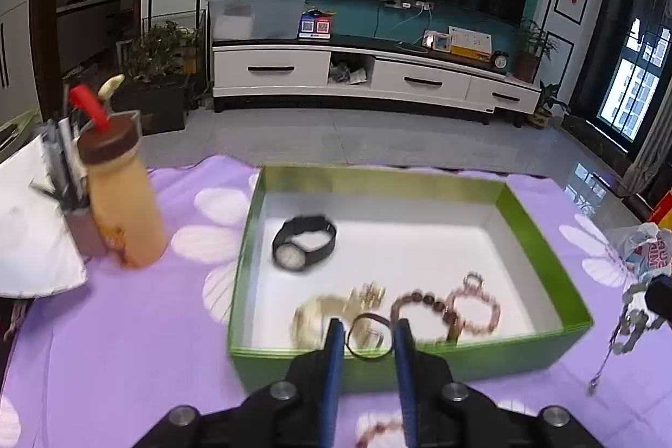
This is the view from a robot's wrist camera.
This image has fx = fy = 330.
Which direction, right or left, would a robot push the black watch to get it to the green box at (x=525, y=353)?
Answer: right
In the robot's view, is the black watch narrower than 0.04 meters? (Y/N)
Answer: N
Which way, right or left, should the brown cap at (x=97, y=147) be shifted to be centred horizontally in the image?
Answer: right
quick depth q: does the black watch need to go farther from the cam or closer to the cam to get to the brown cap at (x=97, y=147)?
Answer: closer
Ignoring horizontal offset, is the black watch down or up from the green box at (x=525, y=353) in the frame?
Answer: up
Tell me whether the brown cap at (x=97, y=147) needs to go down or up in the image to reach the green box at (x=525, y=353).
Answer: down
